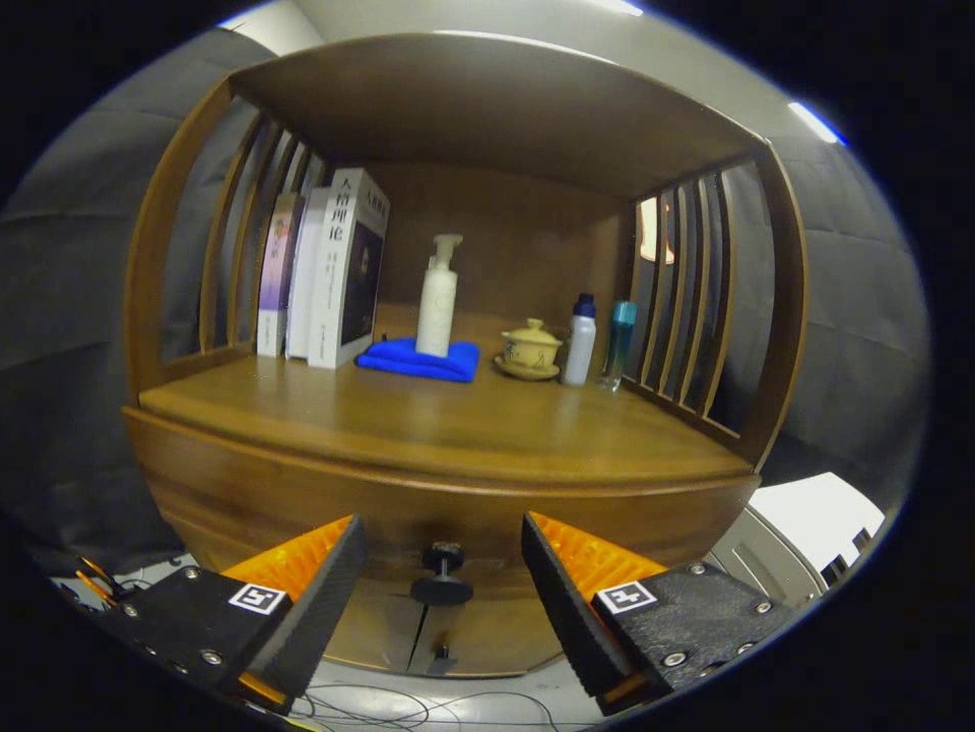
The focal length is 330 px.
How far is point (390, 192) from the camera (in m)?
0.46
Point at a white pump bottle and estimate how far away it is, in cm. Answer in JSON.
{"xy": [439, 278], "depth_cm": 39.6}
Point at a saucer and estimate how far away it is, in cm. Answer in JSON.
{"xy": [534, 374], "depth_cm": 40.8}
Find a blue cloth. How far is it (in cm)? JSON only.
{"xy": [389, 357], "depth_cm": 38.3}
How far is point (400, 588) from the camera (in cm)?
19.7
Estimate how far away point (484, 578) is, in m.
0.19
